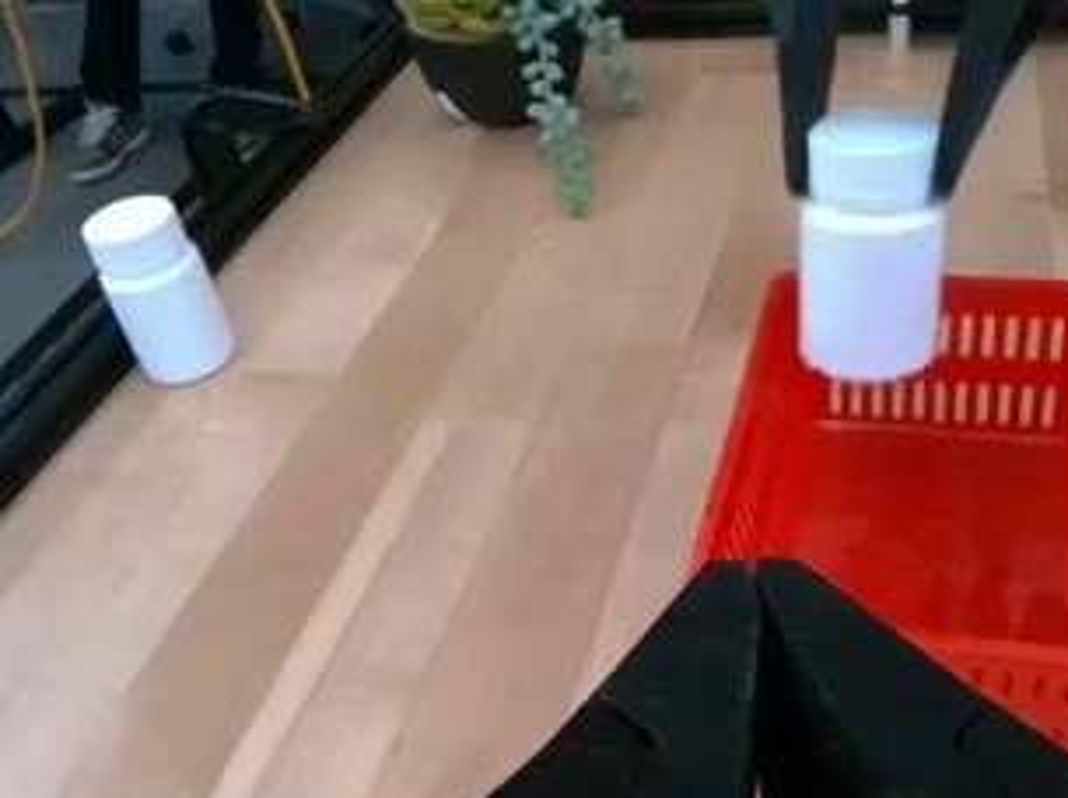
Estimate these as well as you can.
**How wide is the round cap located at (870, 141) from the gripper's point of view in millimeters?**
33 mm

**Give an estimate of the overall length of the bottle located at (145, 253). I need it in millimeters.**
78 mm

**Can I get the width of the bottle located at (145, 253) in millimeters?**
40 mm

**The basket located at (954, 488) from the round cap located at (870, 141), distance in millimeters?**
126 mm

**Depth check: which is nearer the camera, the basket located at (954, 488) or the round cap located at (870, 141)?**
the round cap

